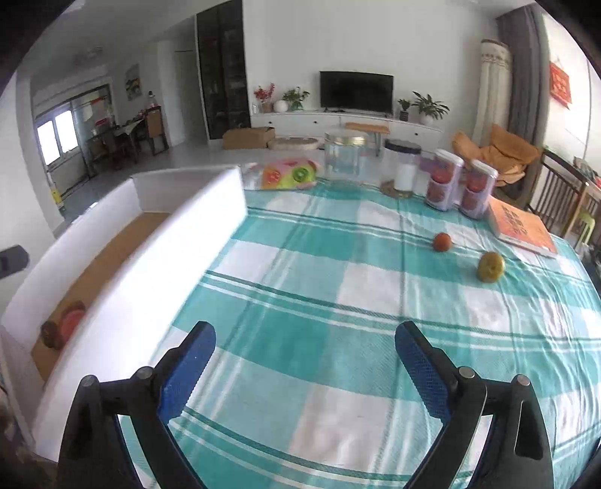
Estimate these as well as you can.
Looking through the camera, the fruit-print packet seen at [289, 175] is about 19 in away.
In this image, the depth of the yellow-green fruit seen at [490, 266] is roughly 10 in.
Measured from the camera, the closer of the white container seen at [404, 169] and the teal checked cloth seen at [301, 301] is the teal checked cloth.
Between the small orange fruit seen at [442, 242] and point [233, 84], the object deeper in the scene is point [233, 84].
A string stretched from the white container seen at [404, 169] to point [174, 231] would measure 17 in.
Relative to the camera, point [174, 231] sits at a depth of 9 in.
